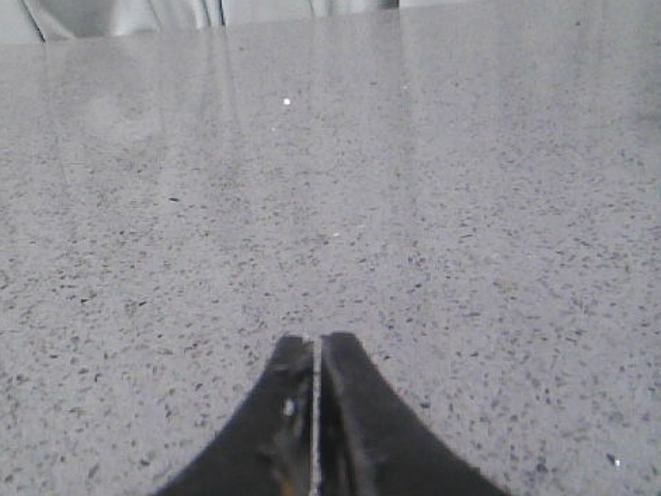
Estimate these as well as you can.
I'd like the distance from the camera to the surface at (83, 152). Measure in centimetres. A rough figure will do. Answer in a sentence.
The range from the camera to the surface at (83, 152) is 38cm.
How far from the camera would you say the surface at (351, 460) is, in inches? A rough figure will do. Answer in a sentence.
The surface at (351, 460) is at a depth of 3in.
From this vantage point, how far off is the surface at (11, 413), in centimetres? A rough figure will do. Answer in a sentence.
In this image, the depth of the surface at (11, 413) is roughly 21cm.
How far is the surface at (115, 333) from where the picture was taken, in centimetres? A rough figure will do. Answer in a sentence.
The surface at (115, 333) is at a depth of 24cm.
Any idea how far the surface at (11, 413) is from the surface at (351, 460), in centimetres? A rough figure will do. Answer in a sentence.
distance from the surface at (11, 413) to the surface at (351, 460) is roughly 17cm
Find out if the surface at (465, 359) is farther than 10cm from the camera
yes
